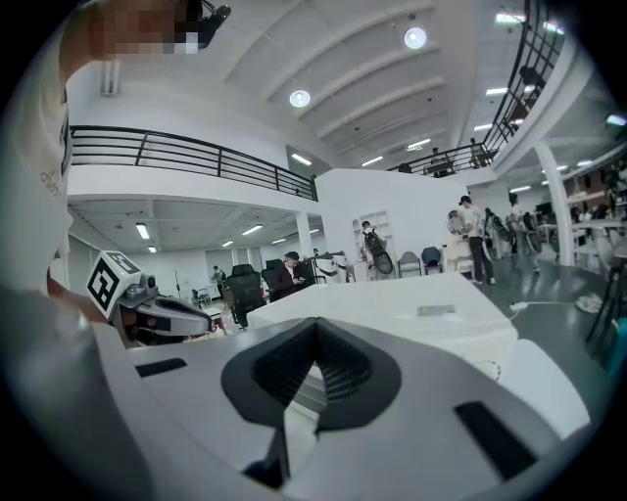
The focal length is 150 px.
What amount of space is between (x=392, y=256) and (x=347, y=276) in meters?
1.204

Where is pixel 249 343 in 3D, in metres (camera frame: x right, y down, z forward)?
(-0.035, 0.051, 0.067)

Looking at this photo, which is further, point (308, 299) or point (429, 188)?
point (429, 188)

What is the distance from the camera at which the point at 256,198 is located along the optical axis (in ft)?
9.486

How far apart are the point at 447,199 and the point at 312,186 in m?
3.755

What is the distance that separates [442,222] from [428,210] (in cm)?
40.8

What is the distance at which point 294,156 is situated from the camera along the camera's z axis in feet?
15.056

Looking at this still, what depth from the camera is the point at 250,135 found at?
3.202 m

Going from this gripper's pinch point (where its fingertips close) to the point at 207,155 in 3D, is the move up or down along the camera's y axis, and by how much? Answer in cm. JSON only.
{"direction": "up", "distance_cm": 188.4}

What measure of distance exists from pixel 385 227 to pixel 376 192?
921 millimetres

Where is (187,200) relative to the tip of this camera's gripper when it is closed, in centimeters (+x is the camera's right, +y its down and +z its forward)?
(-211.5, -85.7, 185.4)

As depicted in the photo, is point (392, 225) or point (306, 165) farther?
point (306, 165)

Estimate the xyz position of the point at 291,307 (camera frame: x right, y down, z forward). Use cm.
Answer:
(-5.2, 13.4, 31.5)

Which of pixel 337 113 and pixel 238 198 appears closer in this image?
pixel 238 198

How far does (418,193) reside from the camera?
115.01 inches

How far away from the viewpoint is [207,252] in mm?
5714

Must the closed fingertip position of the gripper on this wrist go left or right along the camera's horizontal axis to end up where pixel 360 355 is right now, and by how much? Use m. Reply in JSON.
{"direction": "right", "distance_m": 0.030}

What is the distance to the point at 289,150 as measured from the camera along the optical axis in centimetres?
437.3

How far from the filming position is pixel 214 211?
313.5 cm

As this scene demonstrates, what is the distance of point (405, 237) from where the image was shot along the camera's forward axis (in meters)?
3.119

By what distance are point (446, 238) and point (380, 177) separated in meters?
2.128

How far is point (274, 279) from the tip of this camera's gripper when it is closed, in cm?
222.7

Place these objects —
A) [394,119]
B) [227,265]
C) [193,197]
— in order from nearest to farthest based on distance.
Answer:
[193,197], [394,119], [227,265]

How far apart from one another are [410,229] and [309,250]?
2.564 m

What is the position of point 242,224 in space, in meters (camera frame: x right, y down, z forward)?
(-2.274, -0.744, 4.365)

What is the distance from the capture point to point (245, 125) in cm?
309.7

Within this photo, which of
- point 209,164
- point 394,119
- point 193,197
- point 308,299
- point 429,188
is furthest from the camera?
point 394,119
